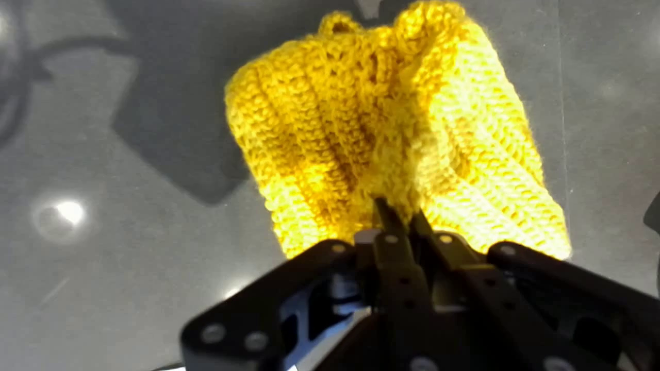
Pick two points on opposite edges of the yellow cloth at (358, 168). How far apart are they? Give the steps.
True span ≈ 13.3 cm
Edge pixels: (265, 204), (522, 107)
Apparent span = √((522 - 265)² + (204 - 107)²) = 275 px
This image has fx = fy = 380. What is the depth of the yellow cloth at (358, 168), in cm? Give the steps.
Depth = focal length · true span / apparent span = 380 · 13.3 / 275 = 18.4 cm
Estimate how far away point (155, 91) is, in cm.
22.5
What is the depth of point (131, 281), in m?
0.273
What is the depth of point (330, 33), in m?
0.191
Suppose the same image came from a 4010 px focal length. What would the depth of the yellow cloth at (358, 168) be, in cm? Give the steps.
Depth = focal length · true span / apparent span = 4010 · 13.3 / 275 = 193.9 cm
